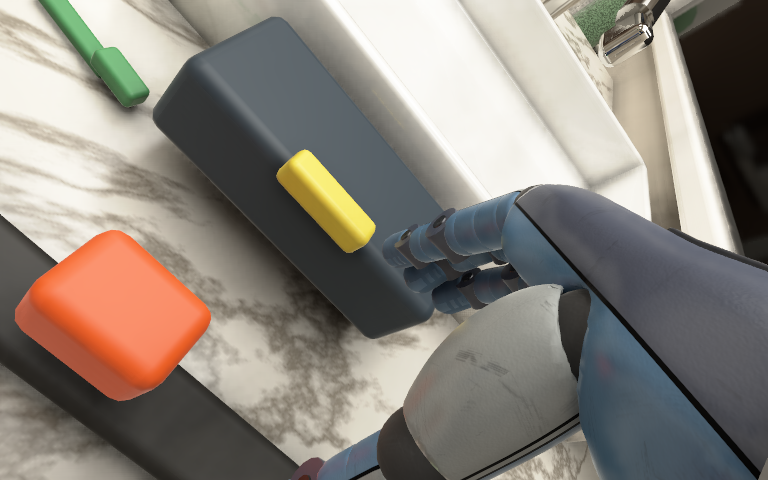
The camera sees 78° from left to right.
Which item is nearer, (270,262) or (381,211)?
(381,211)

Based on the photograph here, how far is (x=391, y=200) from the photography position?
258mm

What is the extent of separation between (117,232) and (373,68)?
0.182m

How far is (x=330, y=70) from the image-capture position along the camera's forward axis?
0.295 m

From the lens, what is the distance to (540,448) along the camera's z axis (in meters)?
0.079

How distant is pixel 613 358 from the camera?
0.211 ft

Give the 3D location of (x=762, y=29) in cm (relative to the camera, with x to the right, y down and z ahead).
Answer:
(65.0, -36.1, 81.6)

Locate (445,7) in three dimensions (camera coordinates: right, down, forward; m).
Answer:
(0.080, -0.302, 0.617)

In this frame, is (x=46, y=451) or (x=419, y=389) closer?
(x=419, y=389)

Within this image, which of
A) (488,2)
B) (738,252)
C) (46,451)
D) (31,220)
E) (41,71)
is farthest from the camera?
(488,2)

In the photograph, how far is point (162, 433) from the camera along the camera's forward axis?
19.6cm

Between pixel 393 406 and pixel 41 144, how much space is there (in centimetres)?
24.3

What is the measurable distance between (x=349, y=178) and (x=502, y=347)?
6.86 inches

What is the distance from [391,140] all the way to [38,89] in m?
0.190

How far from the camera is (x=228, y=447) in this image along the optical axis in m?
0.212

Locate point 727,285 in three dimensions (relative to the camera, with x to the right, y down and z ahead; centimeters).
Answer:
(4.5, 0.6, 6.2)

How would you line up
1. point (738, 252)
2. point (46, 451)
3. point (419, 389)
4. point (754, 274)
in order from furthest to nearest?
point (738, 252) > point (46, 451) > point (419, 389) > point (754, 274)

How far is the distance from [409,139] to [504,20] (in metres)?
0.438

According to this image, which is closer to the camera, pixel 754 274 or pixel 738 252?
pixel 754 274

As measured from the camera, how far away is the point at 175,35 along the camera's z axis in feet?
0.984

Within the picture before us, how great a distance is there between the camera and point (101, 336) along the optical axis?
14.1cm

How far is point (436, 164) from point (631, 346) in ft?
0.832

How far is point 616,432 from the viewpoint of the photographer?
6.3 centimetres
